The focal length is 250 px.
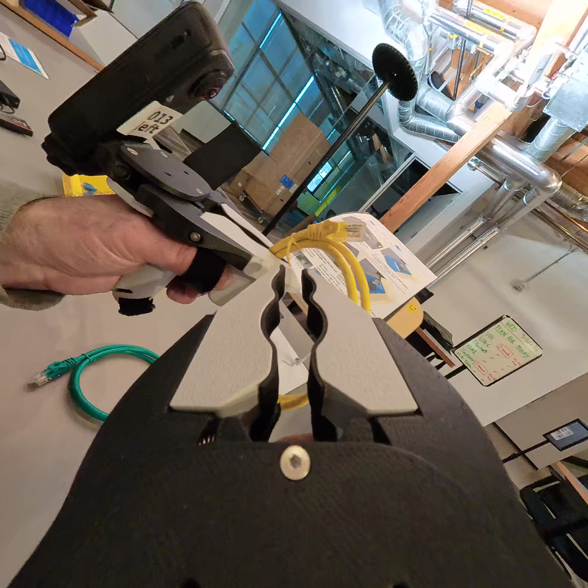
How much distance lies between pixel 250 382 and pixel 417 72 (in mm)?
3860

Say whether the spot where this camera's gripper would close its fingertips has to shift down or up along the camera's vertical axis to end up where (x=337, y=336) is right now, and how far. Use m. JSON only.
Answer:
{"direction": "down", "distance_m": 0.030}

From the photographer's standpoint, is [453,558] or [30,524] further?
[30,524]

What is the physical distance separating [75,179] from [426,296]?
248.7 centimetres

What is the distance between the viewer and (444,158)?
2.488 m

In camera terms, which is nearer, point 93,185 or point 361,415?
point 361,415

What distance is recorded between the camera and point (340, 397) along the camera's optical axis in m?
0.067

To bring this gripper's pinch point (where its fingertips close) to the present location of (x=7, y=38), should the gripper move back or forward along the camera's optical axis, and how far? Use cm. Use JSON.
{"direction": "forward", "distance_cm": 69.5}

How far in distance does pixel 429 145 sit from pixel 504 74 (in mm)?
1644

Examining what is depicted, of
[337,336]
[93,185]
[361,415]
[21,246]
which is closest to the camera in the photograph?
[361,415]

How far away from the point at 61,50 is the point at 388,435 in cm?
194.4

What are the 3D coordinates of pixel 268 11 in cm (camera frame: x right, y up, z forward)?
(-45.1, 498.0, 435.3)

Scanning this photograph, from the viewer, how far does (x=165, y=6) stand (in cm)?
367.9

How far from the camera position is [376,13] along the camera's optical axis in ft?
9.231

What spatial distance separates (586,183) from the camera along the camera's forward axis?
115.04 inches

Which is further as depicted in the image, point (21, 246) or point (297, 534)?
point (21, 246)

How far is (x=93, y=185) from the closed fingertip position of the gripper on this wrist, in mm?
642

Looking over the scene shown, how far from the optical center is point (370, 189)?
432.9cm

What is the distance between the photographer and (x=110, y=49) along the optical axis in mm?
3587

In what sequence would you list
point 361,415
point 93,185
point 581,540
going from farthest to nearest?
point 581,540
point 93,185
point 361,415

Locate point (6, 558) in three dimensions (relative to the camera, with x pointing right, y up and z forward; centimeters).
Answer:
(-21.5, -19.8, 18.4)

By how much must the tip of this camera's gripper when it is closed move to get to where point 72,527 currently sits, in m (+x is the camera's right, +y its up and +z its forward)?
(-0.040, -0.057, -0.108)

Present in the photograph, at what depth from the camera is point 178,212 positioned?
0.460ft

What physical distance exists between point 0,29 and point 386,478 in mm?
1622

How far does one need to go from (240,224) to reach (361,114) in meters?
2.072

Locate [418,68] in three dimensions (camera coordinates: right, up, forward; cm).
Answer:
(135.0, 244.6, 267.5)

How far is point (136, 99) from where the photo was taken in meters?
0.135
